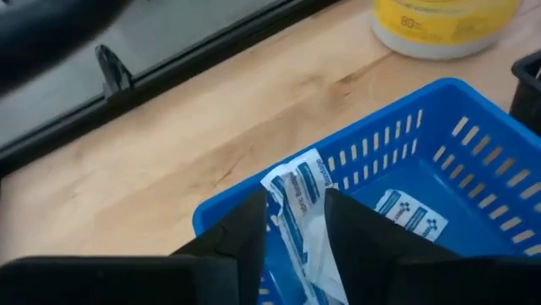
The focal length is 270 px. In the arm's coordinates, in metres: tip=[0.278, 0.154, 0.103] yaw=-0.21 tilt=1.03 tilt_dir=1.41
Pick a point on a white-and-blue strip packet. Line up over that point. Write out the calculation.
White-and-blue strip packet: pixel (297, 191)
Going straight down, the gripper lands at: (299, 240)
Offset right in the picture: about 0.001 m
Offset up in the picture: about 0.020 m
Picture right, in the arm's axes = (cos(yaw), sin(yaw)) = (cos(-0.21), sin(-0.21)) = (0.978, -0.208)
Picture up, in the arm's axes = (-sin(yaw), cos(yaw)) = (0.208, 0.978)
Move = offset right * picture right + offset up * picture up = 0.001 * (0.978, -0.208) + 0.020 * (0.208, 0.978) = (0.005, 0.019) m
Goal = tip + move = (0.278, 0.154) + (0.005, 0.019) = (0.283, 0.173) m
Distance to move = sqrt(0.005^2 + 0.019^2) = 0.01965 m
Lined up to begin with (within 0.02 m)? 0.01965 < 0.02, so yes
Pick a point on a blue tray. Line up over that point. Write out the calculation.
Blue tray: pixel (439, 152)
Going straight down, the gripper lands at: (299, 240)
Offset right in the picture: about 0.089 m
Offset up in the picture: about 0.052 m
Picture right, in the arm's axes = (cos(yaw), sin(yaw)) = (cos(-0.21), sin(-0.21)) = (0.978, -0.208)
Picture up, in the arm's axes = (-sin(yaw), cos(yaw)) = (0.208, 0.978)
Move = offset right * picture right + offset up * picture up = 0.089 * (0.978, -0.208) + 0.052 * (0.208, 0.978) = (0.098, 0.032) m
Goal = tip + move = (0.278, 0.154) + (0.098, 0.032) = (0.376, 0.186) m
Distance to move = sqrt(0.098^2 + 0.032^2) = 0.103 m
Lined up to begin with (within 0.02 m)? 0.103 >= 0.02, so no
